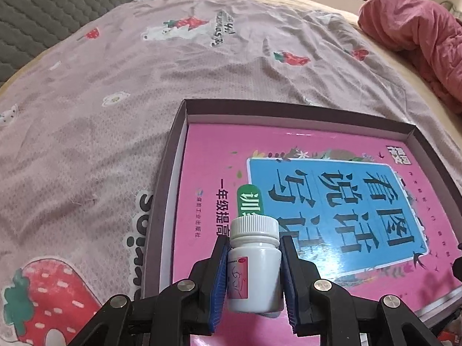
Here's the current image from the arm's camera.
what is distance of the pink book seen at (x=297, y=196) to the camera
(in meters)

Close to 0.188 meters.

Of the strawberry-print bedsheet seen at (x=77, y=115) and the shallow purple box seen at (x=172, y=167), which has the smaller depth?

It's the shallow purple box.

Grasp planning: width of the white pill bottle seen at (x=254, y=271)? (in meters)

Something like 0.024 meters.

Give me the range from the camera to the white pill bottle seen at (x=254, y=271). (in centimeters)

9.5 centimeters, roughly.

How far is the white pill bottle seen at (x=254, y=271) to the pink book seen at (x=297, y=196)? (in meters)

That's roughly 0.104 meters.

